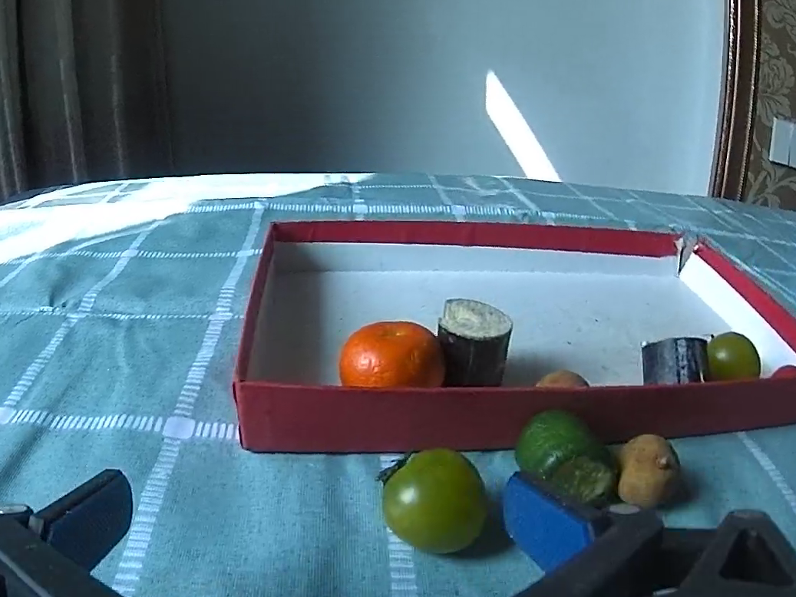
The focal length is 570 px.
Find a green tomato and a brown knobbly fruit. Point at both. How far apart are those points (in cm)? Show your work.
Green tomato: pixel (434, 501), depth ≈ 16.9 cm
Brown knobbly fruit: pixel (652, 469), depth ≈ 17.9 cm
Gap in the image plane ≈ 8.5 cm
Depth gap = 17.9 - 16.9 = 1.0 cm
Total distance = √(gap in the image plane² + depth gap²) = √(8.5² + 1.0²) = 8.6 cm
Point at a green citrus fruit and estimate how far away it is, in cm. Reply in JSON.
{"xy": [563, 453], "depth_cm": 18.6}
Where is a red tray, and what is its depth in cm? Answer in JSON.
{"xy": [523, 410], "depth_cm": 20.8}
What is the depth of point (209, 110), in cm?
122.8
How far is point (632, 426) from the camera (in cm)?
21.4
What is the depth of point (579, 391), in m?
0.203
